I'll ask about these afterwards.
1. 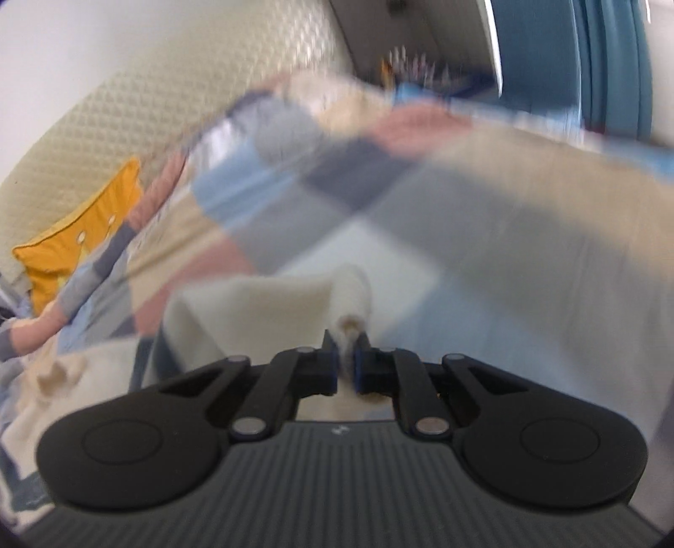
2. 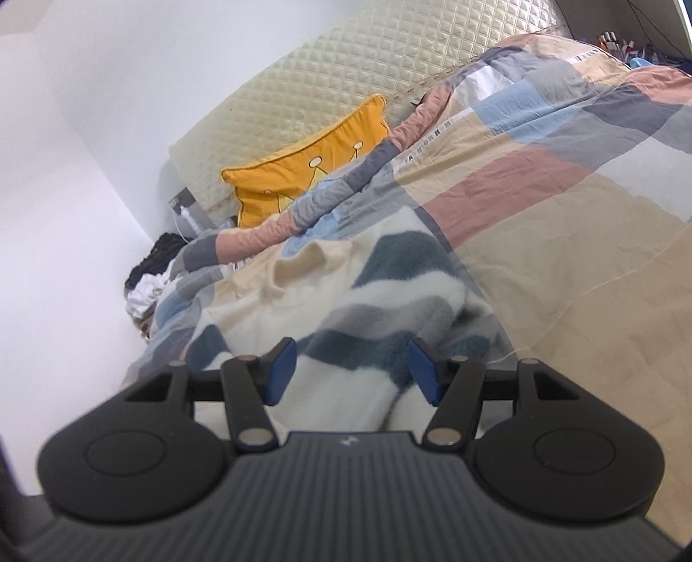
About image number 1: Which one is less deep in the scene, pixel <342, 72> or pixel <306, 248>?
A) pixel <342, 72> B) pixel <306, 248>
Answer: B)
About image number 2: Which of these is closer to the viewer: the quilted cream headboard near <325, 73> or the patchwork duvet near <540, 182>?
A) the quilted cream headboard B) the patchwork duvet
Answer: B)
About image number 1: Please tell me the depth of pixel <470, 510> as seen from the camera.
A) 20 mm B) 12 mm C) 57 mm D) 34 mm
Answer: D)
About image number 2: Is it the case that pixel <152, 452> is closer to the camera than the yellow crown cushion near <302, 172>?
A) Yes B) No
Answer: A)
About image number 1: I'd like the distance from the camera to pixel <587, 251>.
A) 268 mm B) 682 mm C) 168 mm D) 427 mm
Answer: A)
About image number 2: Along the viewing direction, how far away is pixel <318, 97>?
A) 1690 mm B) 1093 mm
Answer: B)
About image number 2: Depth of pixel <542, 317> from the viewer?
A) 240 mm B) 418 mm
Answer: A)
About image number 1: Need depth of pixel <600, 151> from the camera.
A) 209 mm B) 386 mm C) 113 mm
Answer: B)
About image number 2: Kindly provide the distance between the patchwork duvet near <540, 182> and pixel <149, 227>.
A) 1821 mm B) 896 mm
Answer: A)
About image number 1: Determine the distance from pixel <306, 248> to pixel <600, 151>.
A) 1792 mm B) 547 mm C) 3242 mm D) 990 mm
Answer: B)
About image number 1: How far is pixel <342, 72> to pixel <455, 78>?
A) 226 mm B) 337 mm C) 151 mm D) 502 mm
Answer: D)
